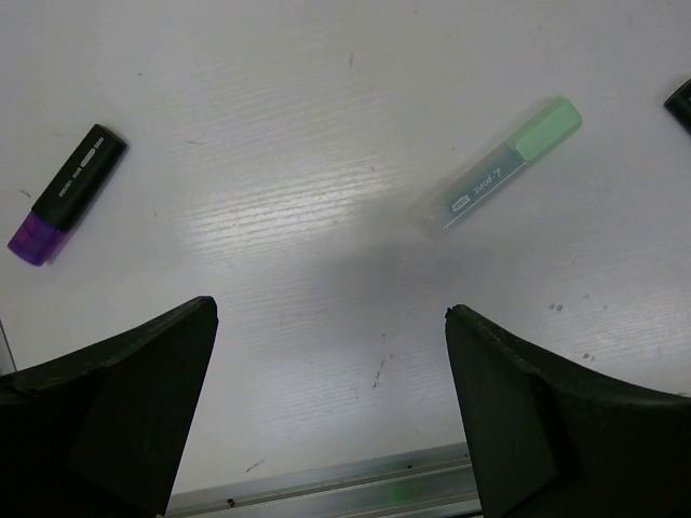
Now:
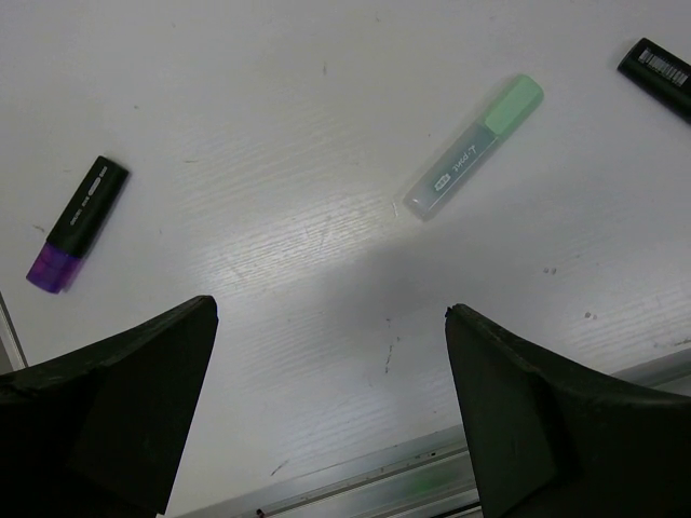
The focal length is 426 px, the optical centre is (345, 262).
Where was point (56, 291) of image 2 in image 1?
[39, 264]
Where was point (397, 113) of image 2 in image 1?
[423, 121]
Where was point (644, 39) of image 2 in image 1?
out of view
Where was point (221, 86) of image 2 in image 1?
[236, 64]
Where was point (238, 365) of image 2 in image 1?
[224, 361]
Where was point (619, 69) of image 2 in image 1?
[665, 106]
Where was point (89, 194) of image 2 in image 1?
[81, 166]
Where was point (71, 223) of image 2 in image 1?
[60, 195]
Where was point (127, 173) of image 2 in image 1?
[125, 146]
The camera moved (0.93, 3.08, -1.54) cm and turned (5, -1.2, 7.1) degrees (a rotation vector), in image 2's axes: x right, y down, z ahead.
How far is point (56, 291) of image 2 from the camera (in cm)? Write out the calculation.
Match in image 1: (39, 264)
Lens distortion: small
Corrected for the turn = (39, 264) rotated by (-5, 1.2, -7.1) degrees = (55, 338)
Parallax in y = 338 − 291 = 47 px
Pixels from centre = 338 − 262 = 76 px
Depth = (focal length × move down − pixels from centre × move ahead) ÷ parallax = (426 × 3.08 − 76 × (-1.54)) ÷ 47 = (1312.08 − (-117.04)) ÷ 47 = 1429.12 ÷ 47 = 30.4 cm
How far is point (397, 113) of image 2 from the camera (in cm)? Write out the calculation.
Match in image 1: (423, 121)
Lens distortion: small
Corrected for the turn = (423, 121) rotated by (-5, 1.2, -7.1) degrees = (415, 152)
Parallax in y = 152 − 113 = 39 px
Pixels from centre = 152 − 262 = -110 px
Depth = (focal length × move down − pixels from centre × move ahead) ÷ parallax = (426 × 3.08 − (-110) × (-1.54)) ÷ 39 = (1312.08 − 169.4) ÷ 39 = 1142.68 ÷ 39 = 29.3 cm
